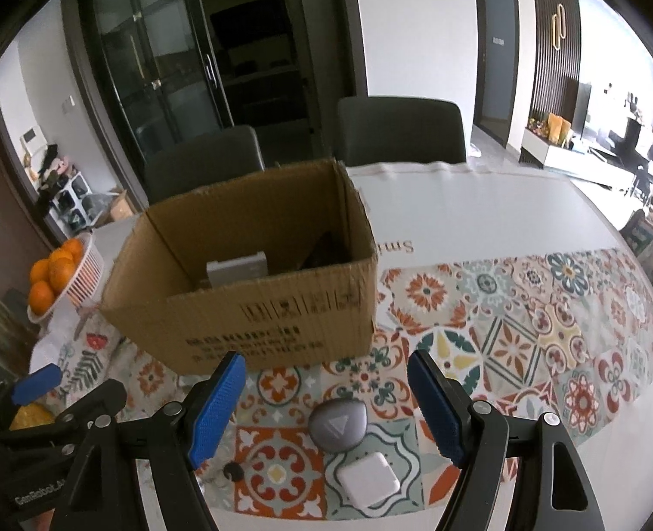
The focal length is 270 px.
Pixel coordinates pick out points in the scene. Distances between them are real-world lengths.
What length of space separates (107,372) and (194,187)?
18.97 inches

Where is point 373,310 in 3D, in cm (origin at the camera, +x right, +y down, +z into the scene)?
(3.7, 3.5, 20.3)

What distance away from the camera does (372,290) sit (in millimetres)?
183

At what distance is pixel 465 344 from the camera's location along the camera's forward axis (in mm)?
262

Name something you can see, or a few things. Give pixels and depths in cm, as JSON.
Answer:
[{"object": "white charger block", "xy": [367, 482], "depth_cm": 16.2}, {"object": "open cardboard box", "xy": [252, 315], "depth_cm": 18.2}]

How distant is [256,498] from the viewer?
176mm

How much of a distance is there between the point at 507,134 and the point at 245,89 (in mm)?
2651

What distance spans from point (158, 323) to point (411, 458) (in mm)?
254

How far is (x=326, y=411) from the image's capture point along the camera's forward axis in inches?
8.32

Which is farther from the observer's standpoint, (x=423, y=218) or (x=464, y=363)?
(x=423, y=218)

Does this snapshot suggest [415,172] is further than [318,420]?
Yes

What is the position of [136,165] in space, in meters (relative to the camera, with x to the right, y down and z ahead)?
(-1.241, -0.686, 1.330)

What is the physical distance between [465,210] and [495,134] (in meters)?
3.125

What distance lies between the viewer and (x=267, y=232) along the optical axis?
1.012 feet

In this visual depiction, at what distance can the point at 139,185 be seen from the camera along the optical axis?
141.8 cm

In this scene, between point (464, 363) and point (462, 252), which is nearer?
point (464, 363)

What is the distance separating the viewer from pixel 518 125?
1.871m

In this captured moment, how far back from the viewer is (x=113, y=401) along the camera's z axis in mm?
94
